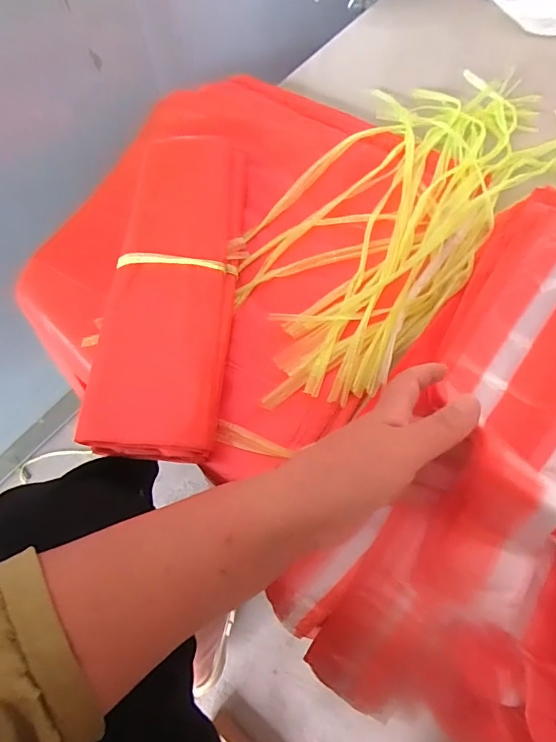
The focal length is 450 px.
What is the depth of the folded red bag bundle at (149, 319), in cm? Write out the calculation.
Edge pixels: (194, 136), (141, 457)
Physical size ≈ 33.3 cm
Apparent size = √((194 - 141)² + (457 - 136)²) = 325 px
Distance from the camera = focal length × physical size / apparent size = 450 × 33.3 / 325 = 46.1 cm
